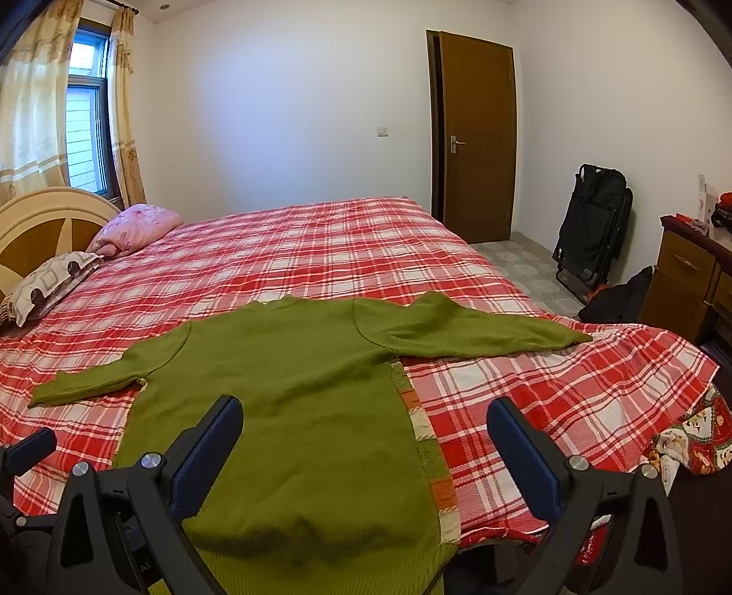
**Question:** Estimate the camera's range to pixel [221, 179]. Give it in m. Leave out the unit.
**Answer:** 2.12

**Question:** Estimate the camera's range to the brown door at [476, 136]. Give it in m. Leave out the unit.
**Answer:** 2.17

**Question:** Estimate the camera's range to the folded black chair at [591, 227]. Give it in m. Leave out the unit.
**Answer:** 1.47

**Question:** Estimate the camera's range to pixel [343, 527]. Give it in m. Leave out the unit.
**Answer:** 0.22

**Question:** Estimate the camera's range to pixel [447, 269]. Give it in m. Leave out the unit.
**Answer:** 0.68

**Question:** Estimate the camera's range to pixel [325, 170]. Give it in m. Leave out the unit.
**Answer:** 2.28

